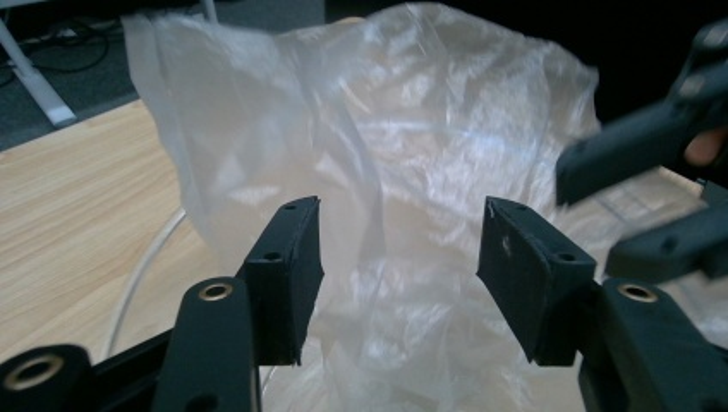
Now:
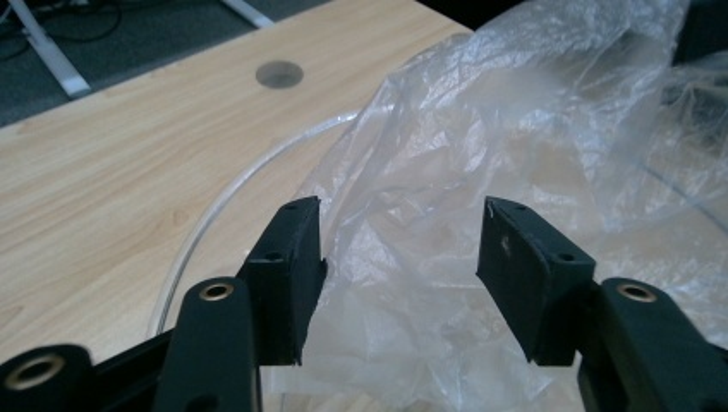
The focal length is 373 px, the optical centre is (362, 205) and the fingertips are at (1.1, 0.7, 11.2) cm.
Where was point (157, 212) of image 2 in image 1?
[136, 237]
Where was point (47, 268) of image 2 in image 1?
[23, 295]
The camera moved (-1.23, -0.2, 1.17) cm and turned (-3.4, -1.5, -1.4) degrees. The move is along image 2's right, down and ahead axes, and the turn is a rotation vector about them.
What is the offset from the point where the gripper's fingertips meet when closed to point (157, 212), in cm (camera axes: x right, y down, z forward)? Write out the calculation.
Match in image 1: (136, 237)
Lens distortion: small
Without the rotation = (136, 237) rotated by (3.4, 1.5, 1.4) degrees = (149, 209)
Parallax in x = 149 - 157 = -8 px, too small to triangulate
Depth by eye ≈ 28.2 cm
Right of the camera ≈ -15.7 cm
Down from the camera ≈ 0.5 cm
From the fingertips = (right, down, depth) - fingertips = (-15.7, 0.5, 28.2) - (1.1, 0.7, 11.2) = (-16.8, -0.2, 17.0) cm
Between the fingers? no
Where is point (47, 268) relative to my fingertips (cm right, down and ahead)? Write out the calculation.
Match in image 1: (23, 295)
Lens distortion: small
Without the rotation = (23, 295) rotated by (3.4, 1.5, 1.4) degrees = (42, 262)
Parallax in y = 262 - 268 = -6 px, too small to triangulate
Depth by eye ≈ 24.8 cm
Right of the camera ≈ -21.2 cm
Down from the camera ≈ 4.2 cm
From the fingertips = (right, down, depth) - fingertips = (-21.2, 4.2, 24.8) - (1.1, 0.7, 11.2) = (-22.3, 3.5, 13.6) cm
Between the fingers? no
